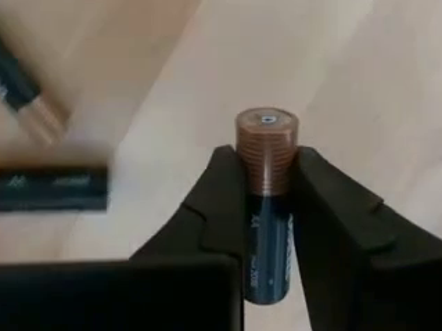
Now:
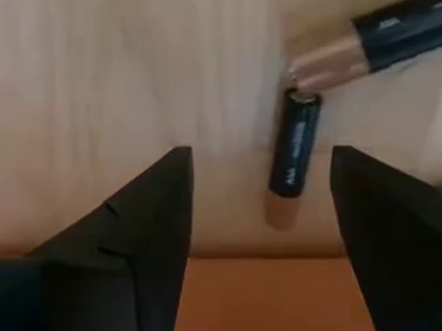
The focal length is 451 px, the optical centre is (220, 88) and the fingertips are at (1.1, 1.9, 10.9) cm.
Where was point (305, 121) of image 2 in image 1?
out of view
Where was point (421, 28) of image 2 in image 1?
[41, 192]
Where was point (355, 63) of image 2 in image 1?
out of view
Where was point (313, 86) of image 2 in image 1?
out of view
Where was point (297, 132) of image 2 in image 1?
out of view
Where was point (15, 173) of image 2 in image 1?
out of view
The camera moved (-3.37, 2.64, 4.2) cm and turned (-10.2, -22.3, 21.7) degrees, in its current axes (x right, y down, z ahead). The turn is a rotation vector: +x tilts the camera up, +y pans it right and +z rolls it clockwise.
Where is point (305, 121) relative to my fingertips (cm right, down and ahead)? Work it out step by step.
Match in image 1: out of view, so can't triangulate
Depth by eye ≈ 11.4 cm
Right of the camera = (x - centre x) * depth / focal length = (305 - 220) * 11.4 / 451 = 2.1 cm
Down from the camera = (y - centre y) * depth / focal length = (121 - 88) * 11.4 / 451 = 0.8 cm
Offset = (right, down, depth) - fingertips = (2.1, 0.8, 11.4) - (1.1, 1.9, 10.9) = (1.0, -1.1, 0.5) cm
Would the fingertips close on that exact spot? maybe
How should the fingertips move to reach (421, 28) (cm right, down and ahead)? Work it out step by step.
Match in image 1: (41, 192)
Lens distortion: small
Without the rotation = (41, 192) rotated by (10.2, 22.3, -21.7) degrees = (256, 129)
Parallax in x = 256 - 421 = -165 px
Pixels from centre = 256 - 220 = 36 px
Depth = (focal length * move right - pixels from centre * move ahead) / parallax = (451 * (-3.37) - 36 * 4.2) / (-165) = (-1519.87 - 151.2) / (-165) = -1671.07 / (-165) = 10.1 cm
Right of the camera = (x - centre x) * depth / focal length = (421 - 220) * 10.1 / 451 = 4.5 cm
Down from the camera = (y - centre y) * depth / focal length = (28 - 88) * 10.1 / 451 = -1.3 cm
Offset = (right, down, depth) - fingertips = (4.5, -1.3, 10.1) - (1.1, 1.9, 10.9) = (3.4, -3.2, -0.8) cm
Would the fingertips close on that exact spot? no
